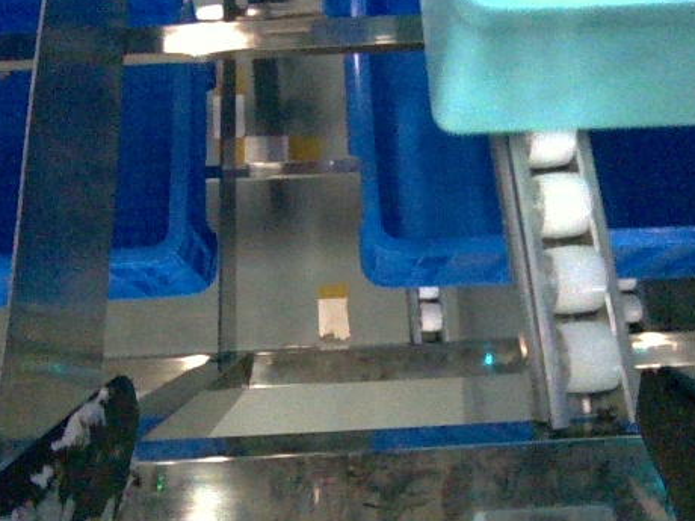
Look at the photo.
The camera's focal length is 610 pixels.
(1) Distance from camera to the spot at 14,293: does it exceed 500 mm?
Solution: no
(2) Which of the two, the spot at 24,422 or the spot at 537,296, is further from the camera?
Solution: spot at 537,296
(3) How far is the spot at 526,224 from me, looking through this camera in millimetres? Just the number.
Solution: 281
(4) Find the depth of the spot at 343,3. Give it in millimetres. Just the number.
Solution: 625
